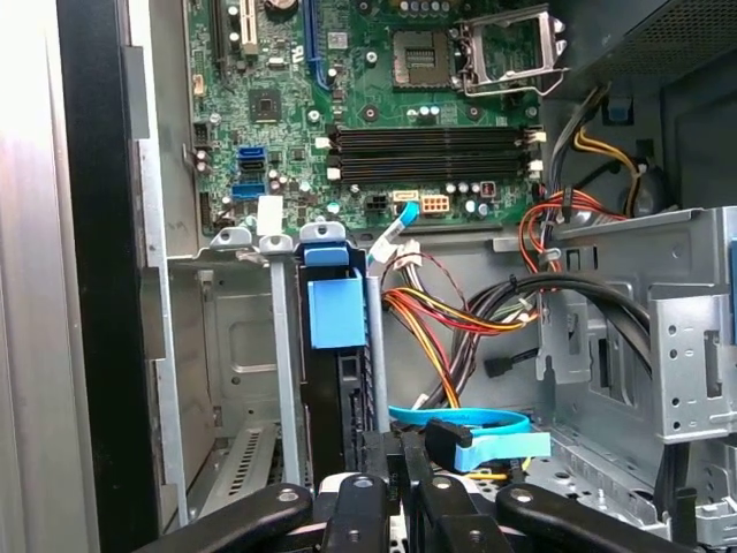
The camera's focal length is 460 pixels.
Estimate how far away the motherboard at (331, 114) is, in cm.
32.1
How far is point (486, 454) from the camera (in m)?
0.16
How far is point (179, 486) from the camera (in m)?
0.16
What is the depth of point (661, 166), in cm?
35.1
